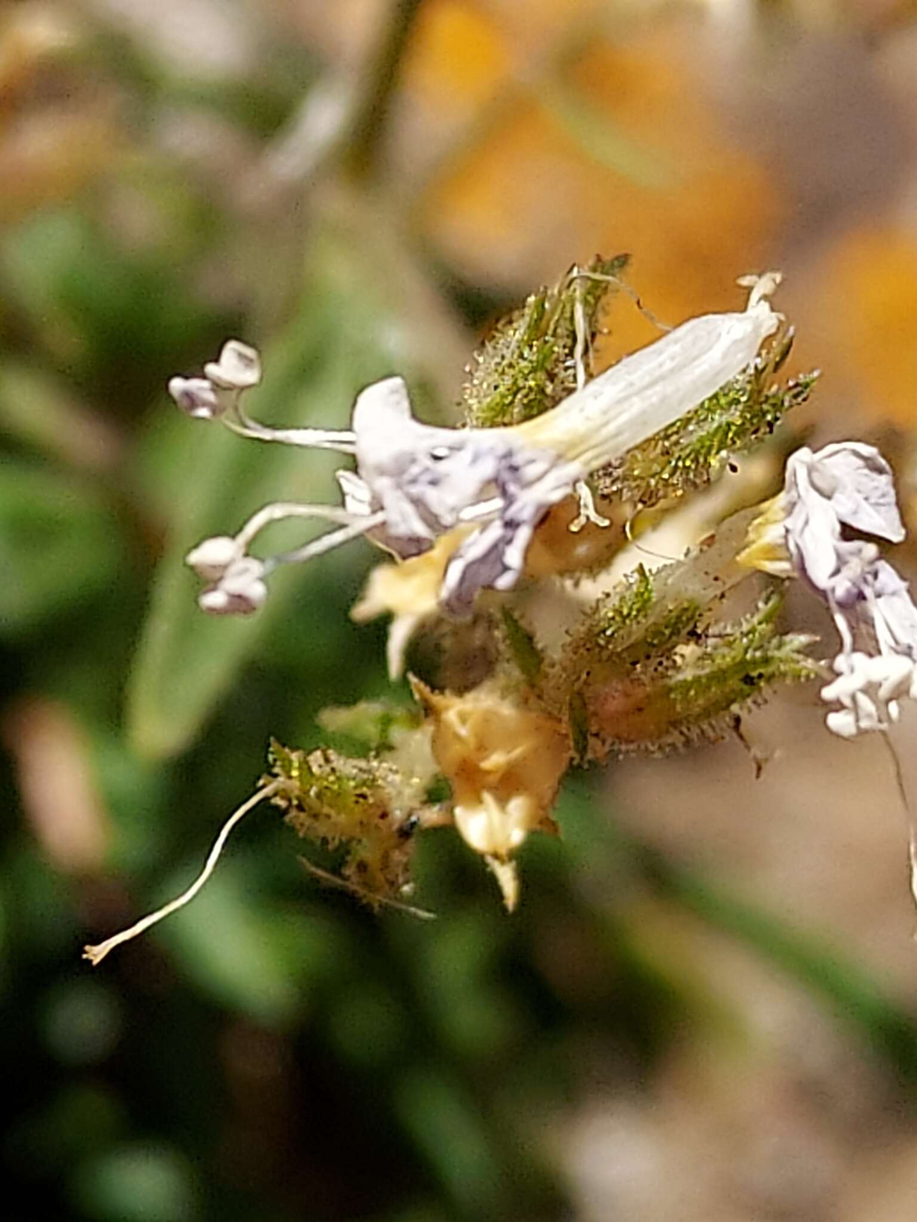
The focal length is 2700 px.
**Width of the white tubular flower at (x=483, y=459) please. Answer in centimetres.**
0.5 cm

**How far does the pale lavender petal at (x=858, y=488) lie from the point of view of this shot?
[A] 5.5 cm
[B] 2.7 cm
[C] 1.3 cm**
A

